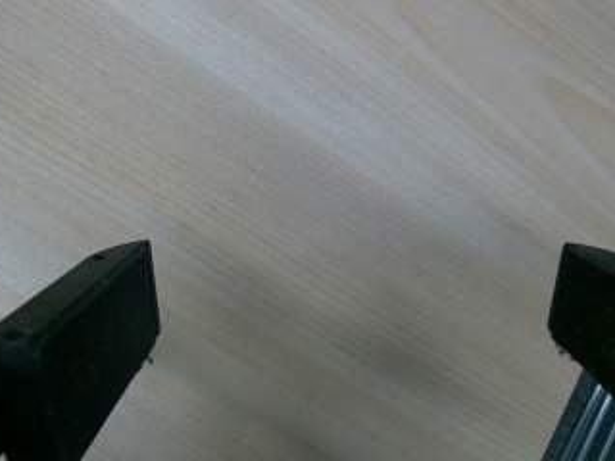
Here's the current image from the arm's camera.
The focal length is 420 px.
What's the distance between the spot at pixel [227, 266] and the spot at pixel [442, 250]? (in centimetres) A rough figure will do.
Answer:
7 cm
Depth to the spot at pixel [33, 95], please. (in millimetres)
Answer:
120 mm
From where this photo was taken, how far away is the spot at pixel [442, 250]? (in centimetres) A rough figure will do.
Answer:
13 cm
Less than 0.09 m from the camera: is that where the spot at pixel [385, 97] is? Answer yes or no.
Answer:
No
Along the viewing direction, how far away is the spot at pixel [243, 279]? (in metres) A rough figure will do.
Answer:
0.12 m
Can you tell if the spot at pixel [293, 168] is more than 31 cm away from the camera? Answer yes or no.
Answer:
No
